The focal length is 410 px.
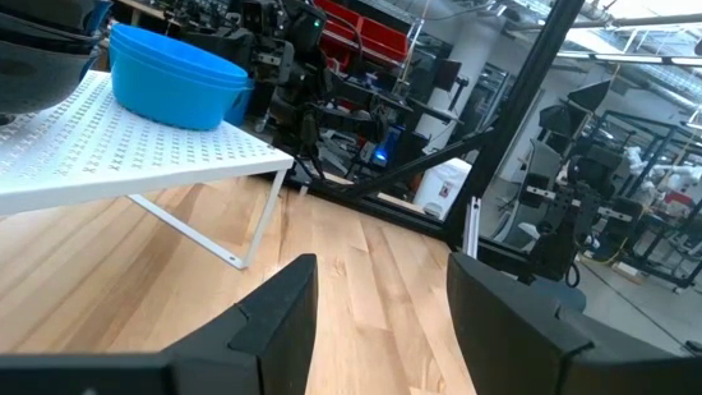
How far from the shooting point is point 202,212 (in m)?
0.530

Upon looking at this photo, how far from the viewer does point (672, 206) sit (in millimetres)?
4165

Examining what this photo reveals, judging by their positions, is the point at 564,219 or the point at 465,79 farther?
the point at 465,79

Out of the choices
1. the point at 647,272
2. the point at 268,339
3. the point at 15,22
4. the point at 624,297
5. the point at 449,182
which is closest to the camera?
the point at 268,339

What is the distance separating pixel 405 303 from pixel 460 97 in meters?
3.847

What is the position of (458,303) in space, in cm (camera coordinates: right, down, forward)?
(2.5, 2.5, 9.7)

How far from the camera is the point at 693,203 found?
4.086 metres

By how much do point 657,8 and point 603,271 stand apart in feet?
8.839

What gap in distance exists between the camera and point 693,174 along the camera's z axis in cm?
407.4

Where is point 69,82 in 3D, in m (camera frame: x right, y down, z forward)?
(-0.160, -0.065, 0.232)

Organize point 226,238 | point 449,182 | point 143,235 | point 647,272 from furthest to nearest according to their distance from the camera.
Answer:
point 647,272, point 449,182, point 226,238, point 143,235

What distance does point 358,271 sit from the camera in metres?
0.562

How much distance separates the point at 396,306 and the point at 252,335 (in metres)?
0.475

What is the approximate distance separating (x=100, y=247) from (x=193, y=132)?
144 millimetres

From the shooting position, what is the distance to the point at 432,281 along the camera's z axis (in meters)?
0.631

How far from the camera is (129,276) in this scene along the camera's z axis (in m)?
0.365

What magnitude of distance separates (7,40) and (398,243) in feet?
1.995

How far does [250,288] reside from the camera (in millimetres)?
427

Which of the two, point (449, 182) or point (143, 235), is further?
point (449, 182)

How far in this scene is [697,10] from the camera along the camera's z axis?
12.821ft

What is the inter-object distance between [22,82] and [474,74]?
4684mm

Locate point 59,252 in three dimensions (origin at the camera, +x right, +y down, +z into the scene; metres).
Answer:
(-0.255, 0.048, 0.356)

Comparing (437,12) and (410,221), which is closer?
(410,221)
